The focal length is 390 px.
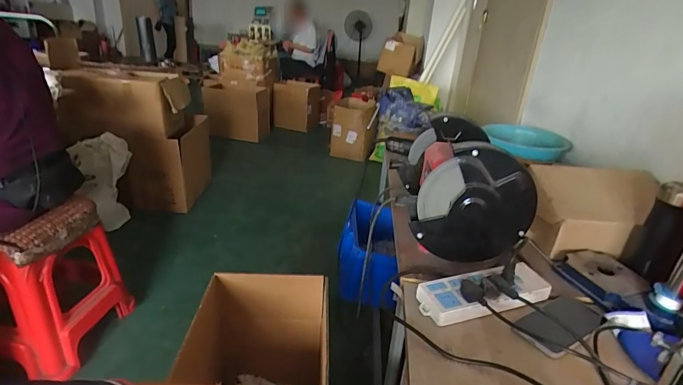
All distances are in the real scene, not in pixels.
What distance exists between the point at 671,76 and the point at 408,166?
0.77m

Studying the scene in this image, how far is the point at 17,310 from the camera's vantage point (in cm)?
114.4

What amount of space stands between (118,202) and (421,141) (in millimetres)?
1835

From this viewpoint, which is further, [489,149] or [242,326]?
[242,326]

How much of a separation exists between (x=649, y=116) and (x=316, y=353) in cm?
115.8

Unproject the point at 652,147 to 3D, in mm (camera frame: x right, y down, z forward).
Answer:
(826, -118, 1034)

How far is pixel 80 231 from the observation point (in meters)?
1.24

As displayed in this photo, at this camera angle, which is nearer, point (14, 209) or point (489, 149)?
point (489, 149)

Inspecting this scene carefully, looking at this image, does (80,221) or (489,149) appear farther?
(80,221)

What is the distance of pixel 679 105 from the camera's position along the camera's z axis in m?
0.98

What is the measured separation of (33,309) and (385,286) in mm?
1098

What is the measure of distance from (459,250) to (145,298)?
136.9cm

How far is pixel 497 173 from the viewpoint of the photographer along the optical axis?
2.258ft

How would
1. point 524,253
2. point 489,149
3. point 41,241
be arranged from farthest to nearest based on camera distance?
1. point 41,241
2. point 524,253
3. point 489,149

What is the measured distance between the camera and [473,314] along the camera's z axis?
0.63 m

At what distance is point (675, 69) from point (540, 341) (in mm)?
937

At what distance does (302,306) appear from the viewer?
113.1cm

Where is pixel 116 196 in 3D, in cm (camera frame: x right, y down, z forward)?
(-122.0, 2.4, 211.8)

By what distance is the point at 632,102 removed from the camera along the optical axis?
122.4 cm

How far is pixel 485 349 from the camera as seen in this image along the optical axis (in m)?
0.59

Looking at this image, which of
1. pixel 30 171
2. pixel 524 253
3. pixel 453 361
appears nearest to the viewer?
pixel 453 361

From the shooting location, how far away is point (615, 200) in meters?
0.89

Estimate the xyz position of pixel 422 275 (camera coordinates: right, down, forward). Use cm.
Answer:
(15.1, 15.4, 72.3)
